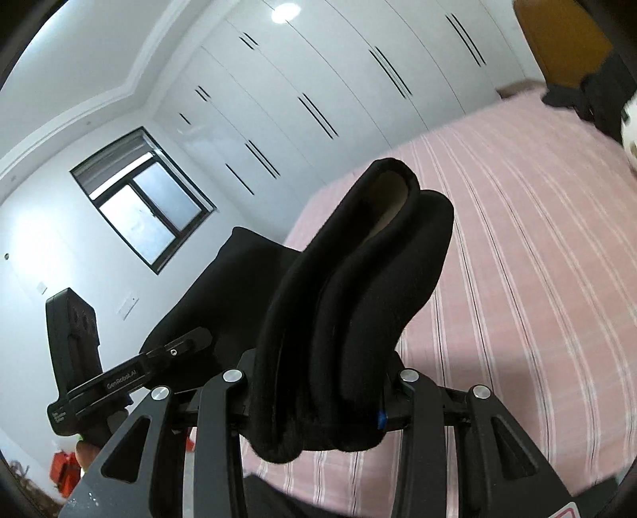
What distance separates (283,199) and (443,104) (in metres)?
1.985

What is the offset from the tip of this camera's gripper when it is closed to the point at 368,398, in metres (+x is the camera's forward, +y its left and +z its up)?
(-0.056, -0.014, -0.006)

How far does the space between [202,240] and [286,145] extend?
4.581ft

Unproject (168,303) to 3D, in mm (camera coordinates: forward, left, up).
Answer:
(2067, 1487, -333)

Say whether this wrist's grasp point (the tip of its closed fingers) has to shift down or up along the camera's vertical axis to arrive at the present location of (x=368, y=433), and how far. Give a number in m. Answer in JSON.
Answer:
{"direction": "down", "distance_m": 0.021}

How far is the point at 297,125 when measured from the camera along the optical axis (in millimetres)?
2111

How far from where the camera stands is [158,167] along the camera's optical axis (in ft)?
7.854

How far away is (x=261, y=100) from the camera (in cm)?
199.3

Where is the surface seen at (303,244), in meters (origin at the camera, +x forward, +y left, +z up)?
(1.229, 0.091, 0.120)

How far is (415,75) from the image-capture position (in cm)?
149.4

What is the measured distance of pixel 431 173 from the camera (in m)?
0.918

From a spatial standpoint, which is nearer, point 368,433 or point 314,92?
point 368,433

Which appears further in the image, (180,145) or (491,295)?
(180,145)

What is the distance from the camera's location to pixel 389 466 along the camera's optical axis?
0.325m

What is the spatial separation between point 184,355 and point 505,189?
84.6cm

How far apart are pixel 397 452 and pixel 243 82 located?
282.4 cm

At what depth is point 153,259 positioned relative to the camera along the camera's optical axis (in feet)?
6.898

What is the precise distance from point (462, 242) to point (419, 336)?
277mm

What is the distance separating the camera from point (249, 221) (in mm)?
3139

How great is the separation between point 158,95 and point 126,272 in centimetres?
227.8

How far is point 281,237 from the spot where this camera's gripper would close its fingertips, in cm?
315.0

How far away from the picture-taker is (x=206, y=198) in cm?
274.4

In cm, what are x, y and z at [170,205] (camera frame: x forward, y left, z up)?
(243.9, 174.8, 74.3)

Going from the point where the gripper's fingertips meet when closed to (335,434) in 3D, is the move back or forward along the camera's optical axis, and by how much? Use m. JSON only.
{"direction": "back", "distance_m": 0.057}

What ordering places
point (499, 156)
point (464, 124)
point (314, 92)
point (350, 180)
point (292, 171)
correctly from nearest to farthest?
point (499, 156) → point (464, 124) → point (350, 180) → point (314, 92) → point (292, 171)

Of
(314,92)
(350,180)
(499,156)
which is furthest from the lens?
(314,92)

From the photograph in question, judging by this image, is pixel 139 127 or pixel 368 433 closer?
pixel 368 433
